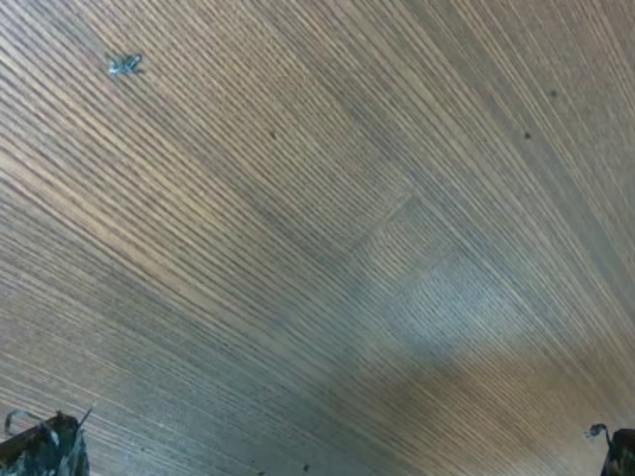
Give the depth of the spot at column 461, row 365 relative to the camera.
11.3 inches
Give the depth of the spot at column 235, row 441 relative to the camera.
10.2 inches
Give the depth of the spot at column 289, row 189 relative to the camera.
8.5 inches
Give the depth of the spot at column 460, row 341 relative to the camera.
11.0 inches
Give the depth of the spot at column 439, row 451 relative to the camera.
12.2 inches
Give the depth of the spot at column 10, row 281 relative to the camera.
7.8 inches
